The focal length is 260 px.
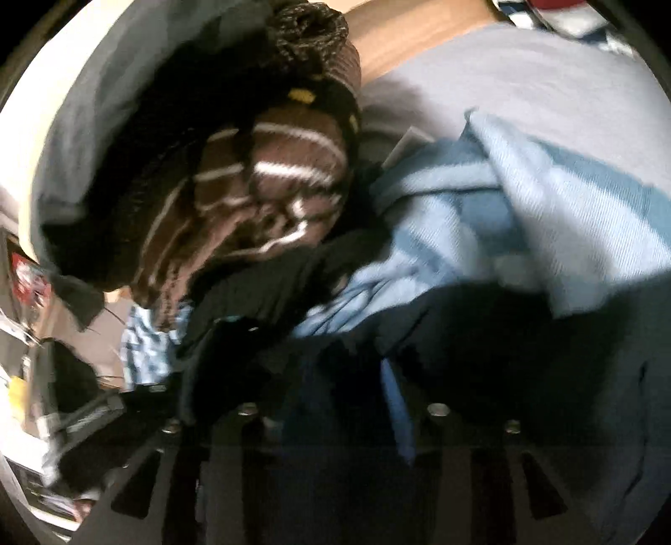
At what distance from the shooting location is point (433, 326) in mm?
128

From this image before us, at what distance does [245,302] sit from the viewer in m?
0.149

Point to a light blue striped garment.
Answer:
(503, 201)

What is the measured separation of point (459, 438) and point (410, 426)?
18 millimetres

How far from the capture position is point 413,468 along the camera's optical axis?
0.062 metres

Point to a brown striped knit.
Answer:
(273,180)

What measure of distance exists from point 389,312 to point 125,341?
40.9 cm

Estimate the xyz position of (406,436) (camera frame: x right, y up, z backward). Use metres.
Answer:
(0.024, -0.050, -0.073)

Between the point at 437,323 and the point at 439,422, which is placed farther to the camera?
the point at 437,323

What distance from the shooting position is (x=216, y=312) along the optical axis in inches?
6.19

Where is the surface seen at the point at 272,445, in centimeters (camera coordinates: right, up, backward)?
(-1.9, -5.0, -6.8)

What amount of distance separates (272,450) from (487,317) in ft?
0.372

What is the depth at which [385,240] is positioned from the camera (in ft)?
0.433

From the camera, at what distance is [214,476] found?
0.168ft

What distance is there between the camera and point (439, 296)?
4.92 inches

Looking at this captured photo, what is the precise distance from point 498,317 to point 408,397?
0.064 metres

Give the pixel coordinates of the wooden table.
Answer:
[399, 37]

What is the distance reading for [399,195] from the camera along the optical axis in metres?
0.128

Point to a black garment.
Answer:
[105, 105]

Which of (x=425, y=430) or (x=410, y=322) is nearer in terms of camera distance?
(x=425, y=430)

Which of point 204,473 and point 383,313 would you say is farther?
point 383,313
